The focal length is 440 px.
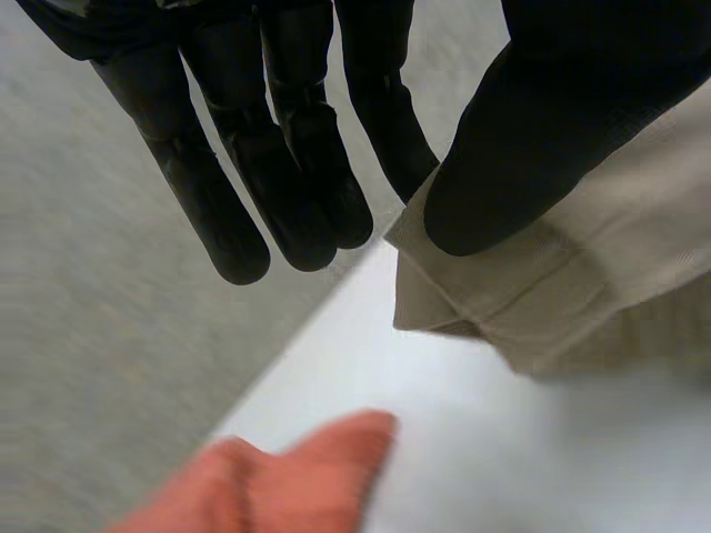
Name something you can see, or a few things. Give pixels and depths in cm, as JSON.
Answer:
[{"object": "orange cloth", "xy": [289, 476], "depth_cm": 34.2}]

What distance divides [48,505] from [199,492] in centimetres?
40.3

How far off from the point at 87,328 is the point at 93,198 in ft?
0.558

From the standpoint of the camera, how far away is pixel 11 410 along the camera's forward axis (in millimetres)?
535

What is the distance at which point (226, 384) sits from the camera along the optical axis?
65.0 centimetres

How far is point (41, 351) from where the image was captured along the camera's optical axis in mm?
546

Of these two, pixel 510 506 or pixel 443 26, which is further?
pixel 443 26

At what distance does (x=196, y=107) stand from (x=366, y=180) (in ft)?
0.928

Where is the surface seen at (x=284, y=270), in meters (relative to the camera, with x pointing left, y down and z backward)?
(0.112, 0.000, -0.681)

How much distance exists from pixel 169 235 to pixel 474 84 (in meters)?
0.615

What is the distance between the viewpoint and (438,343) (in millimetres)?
420

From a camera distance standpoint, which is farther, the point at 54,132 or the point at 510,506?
the point at 54,132

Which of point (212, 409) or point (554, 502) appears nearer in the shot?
point (554, 502)

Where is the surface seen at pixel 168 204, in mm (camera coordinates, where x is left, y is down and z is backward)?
(261, -91, -601)

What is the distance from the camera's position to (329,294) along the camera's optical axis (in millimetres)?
716

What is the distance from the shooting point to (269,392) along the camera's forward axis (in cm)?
61.1

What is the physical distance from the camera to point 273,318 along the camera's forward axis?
677 mm

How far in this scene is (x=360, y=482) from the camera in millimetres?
328
